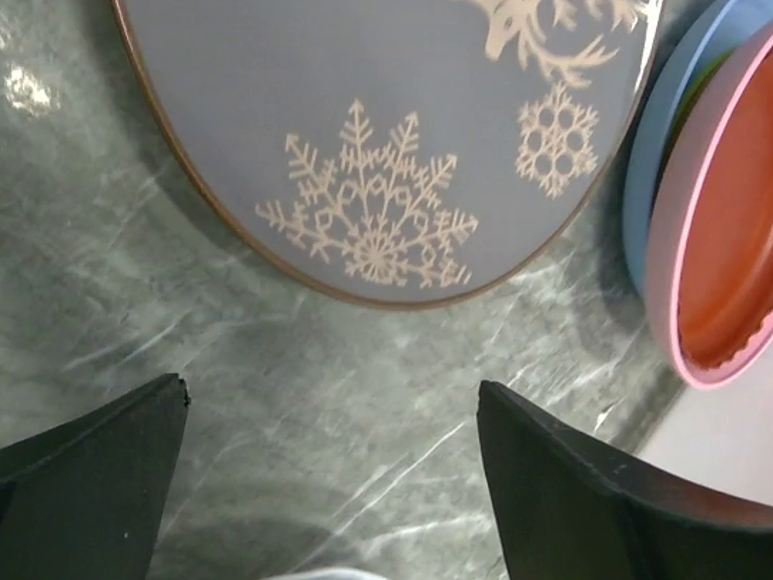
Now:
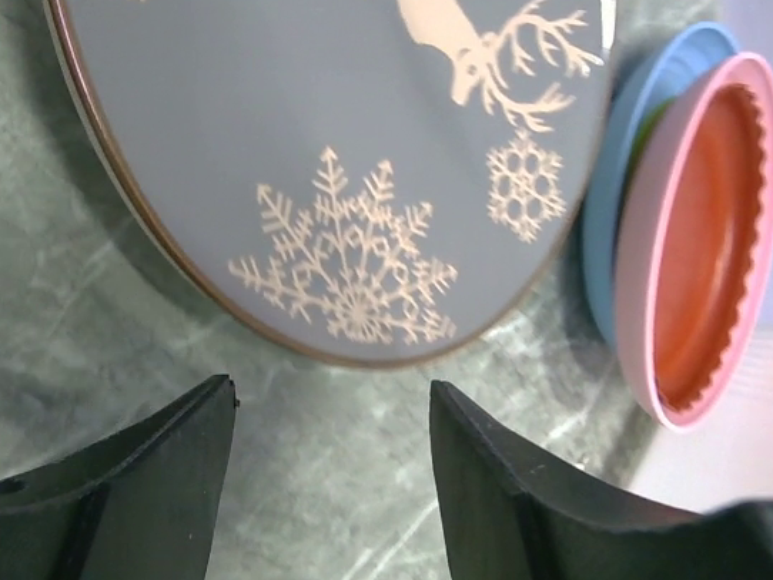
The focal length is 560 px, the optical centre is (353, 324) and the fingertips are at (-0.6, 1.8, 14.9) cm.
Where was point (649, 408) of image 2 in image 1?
[672, 364]
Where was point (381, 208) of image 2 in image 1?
[405, 159]
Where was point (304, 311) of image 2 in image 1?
[324, 252]
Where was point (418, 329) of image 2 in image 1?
[434, 275]
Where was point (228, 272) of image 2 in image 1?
[254, 214]
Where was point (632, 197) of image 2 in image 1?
[674, 152]
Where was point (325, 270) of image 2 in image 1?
[347, 215]
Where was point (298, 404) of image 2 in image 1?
[325, 327]
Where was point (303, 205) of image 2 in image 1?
[328, 155]
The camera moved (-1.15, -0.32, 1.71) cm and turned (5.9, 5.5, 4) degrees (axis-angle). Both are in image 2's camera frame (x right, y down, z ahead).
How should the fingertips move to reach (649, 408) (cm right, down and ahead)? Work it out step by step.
Match in image 1: (672, 364)
Lens distortion: small
Without the rotation = (672, 364) rotated by (-5.9, -5.5, -4) degrees = (611, 399)
Parallax in x = 611 - 649 = -38 px
Pixels from centre = 611 - 353 = 258 px
Depth = (focal length · move right - pixels from centre · move ahead) / parallax = (560 · (-1.15) - 258 · 1.71) / (-38) = (-644 - 441.18) / (-38) = -1085.18 / (-38) = 28.6 cm
Right of the camera ≈ 15.3 cm
Down from the camera ≈ 4.3 cm
From the fingertips = (right, down, depth) - fingertips = (15.3, 4.3, 28.6) - (-0.6, 1.8, 14.9) = (15.9, 2.5, 13.7) cm
Would the fingertips close on that exact spot? no
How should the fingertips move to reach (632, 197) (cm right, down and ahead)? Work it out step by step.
Match in image 1: (674, 152)
Lens distortion: small
Without the rotation = (674, 152) rotated by (-5.9, -5.5, -4) degrees = (589, 201)
Parallax in x = 589 - 632 = -43 px
Pixels from centre = 589 - 353 = 236 px
Depth = (focal length · move right - pixels from centre · move ahead) / parallax = (560 · (-1.15) - 236 · 1.71) / (-43) = (-644 - 403.56) / (-43) = -1047.56 / (-43) = 24.4 cm
Right of the camera ≈ 12.3 cm
Down from the camera ≈ -5.6 cm
From the fingertips = (right, down, depth) - fingertips = (12.3, -5.6, 24.4) - (-0.6, 1.8, 14.9) = (12.9, -7.4, 9.5) cm
Would the fingertips close on that exact spot? no
